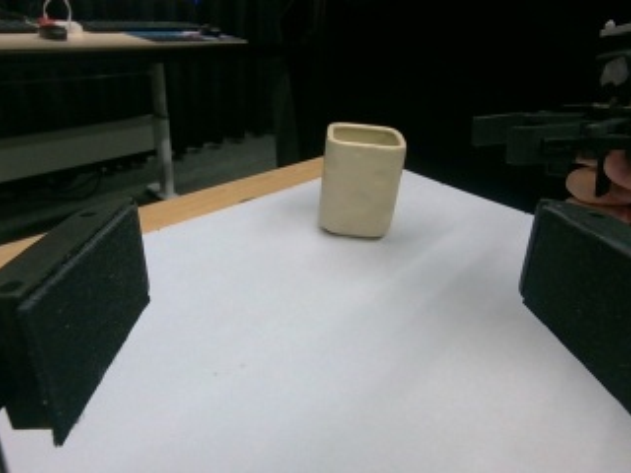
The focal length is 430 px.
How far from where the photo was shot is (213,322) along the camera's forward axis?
34.4cm

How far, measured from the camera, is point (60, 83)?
1.829 m

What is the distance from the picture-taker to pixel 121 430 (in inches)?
9.97

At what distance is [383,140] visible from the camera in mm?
487

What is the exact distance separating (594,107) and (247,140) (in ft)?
8.626

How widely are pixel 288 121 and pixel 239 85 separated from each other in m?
1.122

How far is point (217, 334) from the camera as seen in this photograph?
333 millimetres

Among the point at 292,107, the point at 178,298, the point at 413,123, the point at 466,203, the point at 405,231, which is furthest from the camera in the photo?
the point at 292,107

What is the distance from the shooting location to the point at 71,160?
1.614 m

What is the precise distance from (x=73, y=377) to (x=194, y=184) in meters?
2.196

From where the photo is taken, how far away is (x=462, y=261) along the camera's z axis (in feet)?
1.498

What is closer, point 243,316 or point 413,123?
point 243,316

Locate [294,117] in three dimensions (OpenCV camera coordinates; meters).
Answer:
(-0.079, -0.450, 1.612)

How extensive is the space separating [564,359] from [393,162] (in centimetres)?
22.8

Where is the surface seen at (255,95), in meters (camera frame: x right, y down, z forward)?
(-0.380, -0.890, 2.692)

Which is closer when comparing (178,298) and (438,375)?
(438,375)

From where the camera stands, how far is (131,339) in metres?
0.318

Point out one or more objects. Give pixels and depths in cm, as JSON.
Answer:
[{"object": "cup", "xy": [361, 180], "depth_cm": 44.2}]
